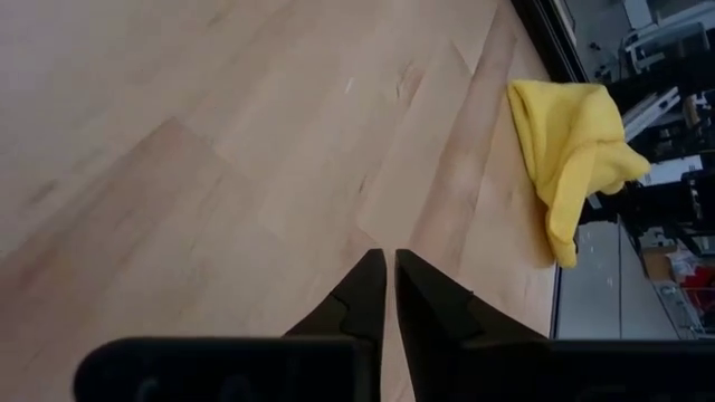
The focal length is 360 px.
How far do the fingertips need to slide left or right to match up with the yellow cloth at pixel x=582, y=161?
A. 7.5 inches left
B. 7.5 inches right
B
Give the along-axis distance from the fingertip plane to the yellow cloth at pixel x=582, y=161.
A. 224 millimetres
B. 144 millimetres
A
